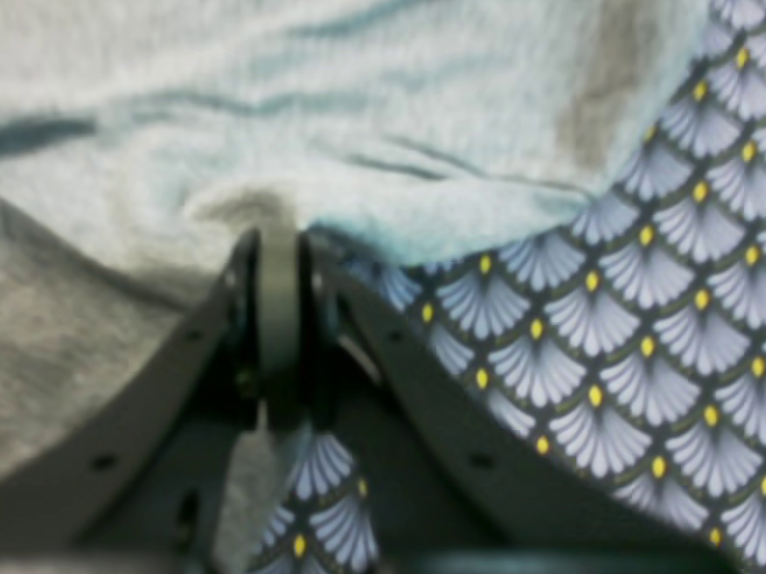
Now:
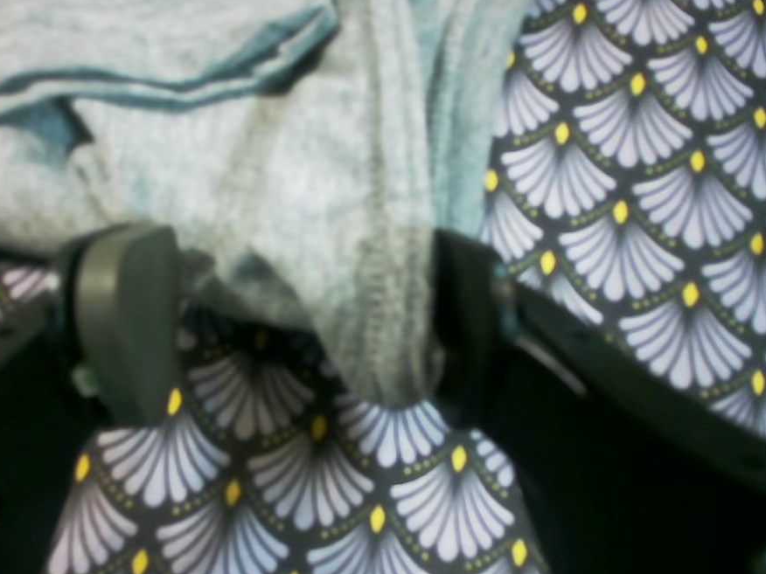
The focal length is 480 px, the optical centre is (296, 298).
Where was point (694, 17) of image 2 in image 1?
out of view
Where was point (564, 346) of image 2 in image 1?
on the gripper
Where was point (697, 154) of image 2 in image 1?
out of view
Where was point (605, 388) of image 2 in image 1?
on the gripper
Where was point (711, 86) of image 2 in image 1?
out of view
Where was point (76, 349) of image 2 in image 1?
on the gripper
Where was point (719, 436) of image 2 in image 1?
on the gripper
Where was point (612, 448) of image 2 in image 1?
on the gripper
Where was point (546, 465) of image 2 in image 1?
on the gripper
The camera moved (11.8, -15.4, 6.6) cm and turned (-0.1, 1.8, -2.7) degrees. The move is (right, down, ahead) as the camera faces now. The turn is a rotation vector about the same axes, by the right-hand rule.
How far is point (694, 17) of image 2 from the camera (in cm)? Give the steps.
Same point in image 1: out of view, so can't triangulate
Depth by eye ~ 14.9 cm
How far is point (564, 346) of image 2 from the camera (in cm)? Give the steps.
Same point in image 1: it moves with the camera, so can't triangulate
Depth by eye ~ 6.8 cm
